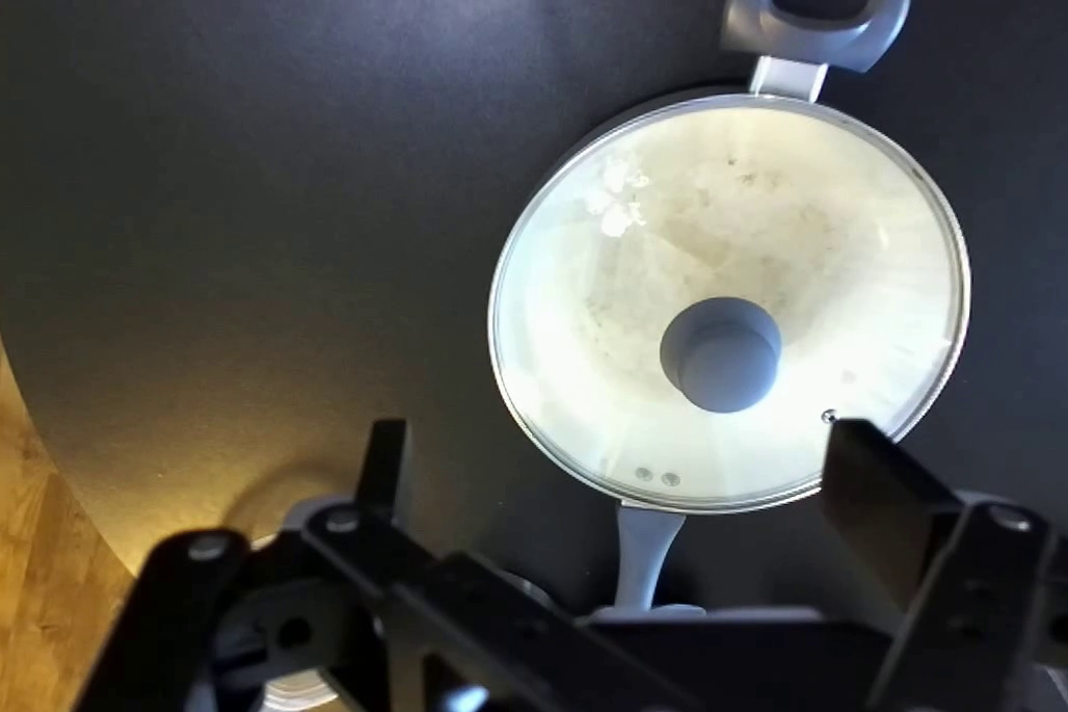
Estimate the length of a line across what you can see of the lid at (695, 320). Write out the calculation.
True span: about 26.8 cm
Endpoints: (524, 428), (926, 176)
Span in the image = sqrt((926 - 524)^2 + (428 - 176)^2) = 474 px
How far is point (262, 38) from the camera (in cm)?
46.9
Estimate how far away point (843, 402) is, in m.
0.508
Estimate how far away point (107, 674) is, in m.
0.085
